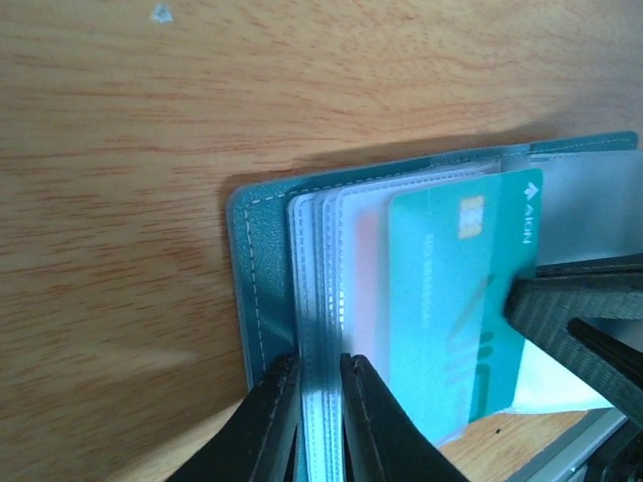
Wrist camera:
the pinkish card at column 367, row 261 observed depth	9 centimeters.
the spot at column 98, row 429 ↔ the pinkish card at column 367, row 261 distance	7 centimeters.
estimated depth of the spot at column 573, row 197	13 centimeters.
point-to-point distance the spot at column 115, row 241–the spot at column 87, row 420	4 centimeters.
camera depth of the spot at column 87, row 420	8 centimeters.
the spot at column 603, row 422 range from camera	30 centimeters.
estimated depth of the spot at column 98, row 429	8 centimeters.
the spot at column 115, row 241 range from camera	7 centimeters.
